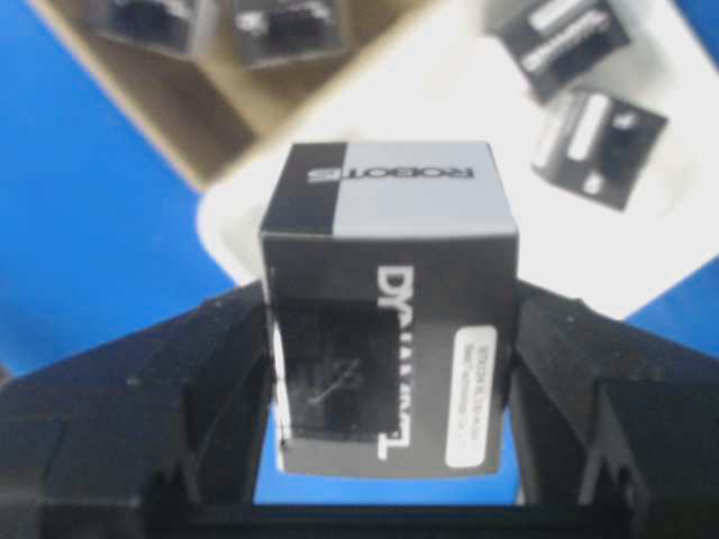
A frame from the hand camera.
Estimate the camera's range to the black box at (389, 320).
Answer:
I'd estimate 13.1 cm.
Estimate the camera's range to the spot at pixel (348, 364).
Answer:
I'd estimate 13.7 cm.
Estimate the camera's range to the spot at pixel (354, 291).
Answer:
I'd estimate 12.9 cm.
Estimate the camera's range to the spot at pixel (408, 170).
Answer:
I'd estimate 14.8 cm.
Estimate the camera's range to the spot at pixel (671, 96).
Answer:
I'd estimate 42.7 cm.
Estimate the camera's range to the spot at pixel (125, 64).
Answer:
I'd estimate 39.6 cm.
